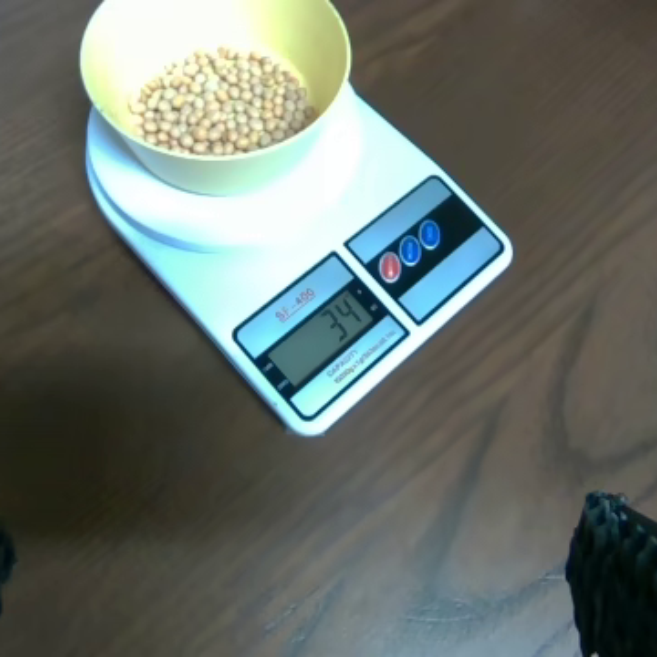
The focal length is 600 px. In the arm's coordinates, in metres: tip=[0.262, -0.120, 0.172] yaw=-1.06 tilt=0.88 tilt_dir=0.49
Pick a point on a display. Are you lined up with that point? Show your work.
Display: at (336, 325)
Going straight down, the gripper lands at: (281, 575)
Gap right in the picture ≈ 0.024 m
Gap up in the picture ≈ 0.109 m
Picture right, in the arm's axes = (cos(yaw), sin(yaw)) = (cos(-1.06), sin(-1.06)) = (0.489, -0.872)
Picture up, in the arm's axes = (-sin(yaw), cos(yaw)) = (0.872, 0.489)
Move = gap right * picture right + gap up * picture up = 0.024 * (0.489, -0.872) + 0.109 * (0.872, 0.489) = (0.107, 0.032) m
New position = tip + move = (0.262, -0.120) + (0.107, 0.032) = (0.369, -0.088) m
Distance to move = sqrt(0.107^2 + 0.032^2) = 0.112 m
Lined up (within 0.02 m)? 0.112 >= 0.02, so no
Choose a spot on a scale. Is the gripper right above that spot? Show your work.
Scale: at (320, 267)
Going straight down, the gripper lands at: (281, 575)
Gap right in the picture ≈ 0.015 m
Gap up in the picture ≈ 0.138 m
Picture right, in the arm's axes = (cos(yaw), sin(yaw)) = (cos(-1.06), sin(-1.06)) = (0.489, -0.872)
Picture up, in the arm's axes = (-sin(yaw), cos(yaw)) = (0.872, 0.489)
Move = gap right * picture right + gap up * picture up = 0.015 * (0.489, -0.872) + 0.138 * (0.872, 0.489) = (0.128, 0.054) m
New position = tip + move = (0.262, -0.120) + (0.128, 0.054) = (0.390, -0.066) m
Distance to move = sqrt(0.128^2 + 0.054^2) = 0.139 m
Lined up (within 0.02 m)? 0.139 >= 0.02, so no
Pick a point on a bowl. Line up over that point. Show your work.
Bowl: at (146, 33)
Going straight down, the gripper lands at: (281, 575)
Gap right in the picture ≈ -0.071 m
Gap up in the picture ≈ 0.239 m
Picture right, in the arm's axes = (cos(yaw), sin(yaw)) = (cos(-1.06), sin(-1.06)) = (0.489, -0.872)
Picture up, in the arm's axes = (-sin(yaw), cos(yaw)) = (0.872, 0.489)
Move = gap right * picture right + gap up * picture up = -0.071 * (0.489, -0.872) + 0.239 * (0.872, 0.489) = (0.174, 0.179) m
New position = tip + move = (0.262, -0.120) + (0.174, 0.179) = (0.436, 0.059) m
Distance to move = sqrt(0.174^2 + 0.179^2) = 0.250 m
Lined up to begin with (within 0.02 m)? 0.250 >= 0.02, so no
